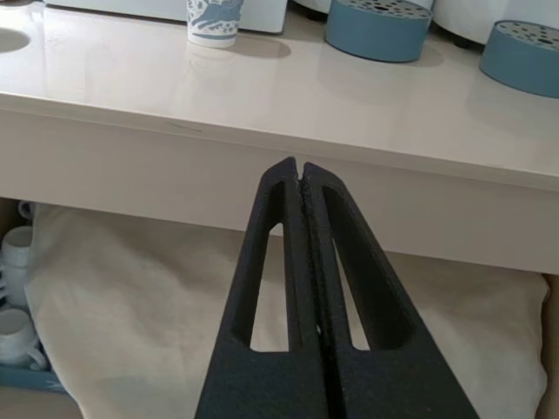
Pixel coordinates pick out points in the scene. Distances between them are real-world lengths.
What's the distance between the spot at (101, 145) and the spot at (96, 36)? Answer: About 0.18 m.
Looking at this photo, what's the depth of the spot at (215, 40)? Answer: About 0.61 m.
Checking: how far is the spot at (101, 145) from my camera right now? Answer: About 0.47 m.
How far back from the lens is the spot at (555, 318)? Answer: About 0.81 m.
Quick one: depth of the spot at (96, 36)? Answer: About 0.58 m.
